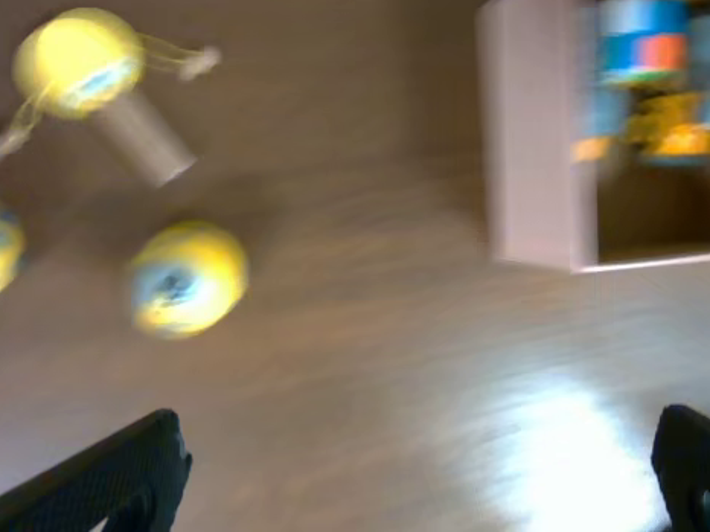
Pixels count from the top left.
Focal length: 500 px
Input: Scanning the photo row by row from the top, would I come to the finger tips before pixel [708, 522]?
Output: Yep.
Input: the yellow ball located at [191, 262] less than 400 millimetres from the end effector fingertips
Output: Yep.
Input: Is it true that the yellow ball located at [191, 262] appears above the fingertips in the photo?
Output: Yep.
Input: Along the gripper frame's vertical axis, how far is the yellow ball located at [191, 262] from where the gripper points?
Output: 46 millimetres down.
